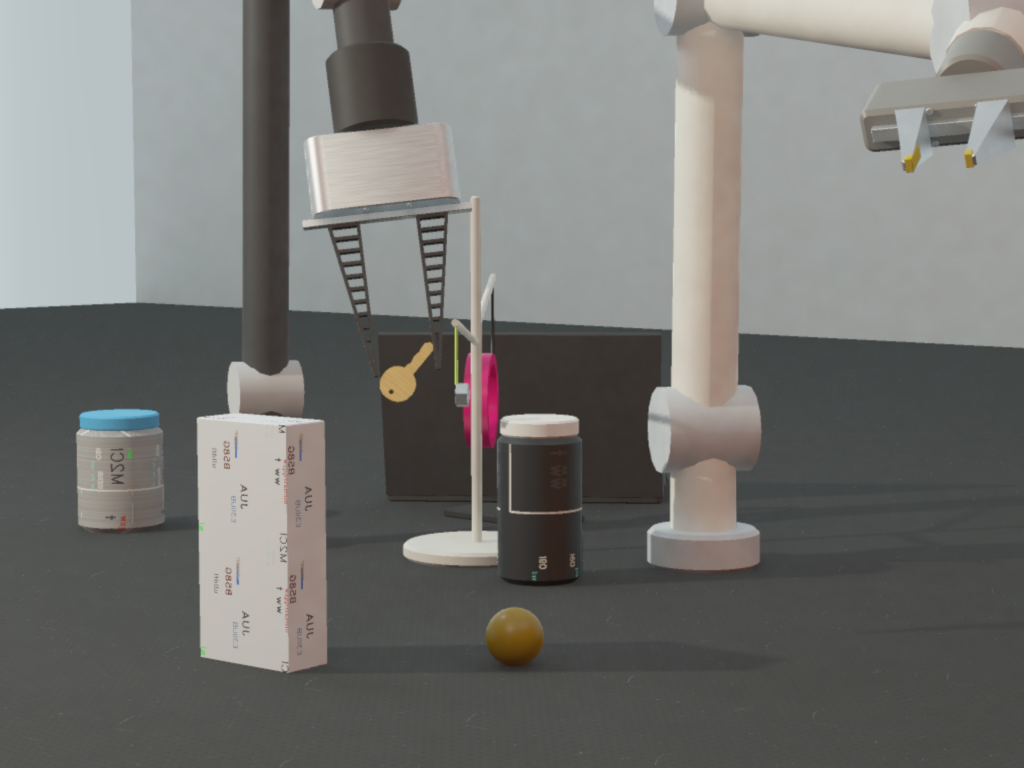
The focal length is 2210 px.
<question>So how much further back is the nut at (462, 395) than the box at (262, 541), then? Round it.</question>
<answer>About 0.3 m further away.</answer>
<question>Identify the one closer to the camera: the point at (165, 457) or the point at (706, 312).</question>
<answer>That would be the point at (706, 312).</answer>
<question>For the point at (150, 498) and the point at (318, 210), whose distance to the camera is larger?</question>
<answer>The point at (150, 498) is further away.</answer>
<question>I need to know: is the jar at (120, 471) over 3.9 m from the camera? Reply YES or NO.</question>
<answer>NO</answer>
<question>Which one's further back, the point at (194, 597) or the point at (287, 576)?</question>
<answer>The point at (194, 597) is further.</answer>
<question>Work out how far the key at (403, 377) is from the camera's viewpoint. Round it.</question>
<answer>Roughly 1.7 m.</answer>
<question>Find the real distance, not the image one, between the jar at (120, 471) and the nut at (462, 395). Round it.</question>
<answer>0.5 m or so.</answer>
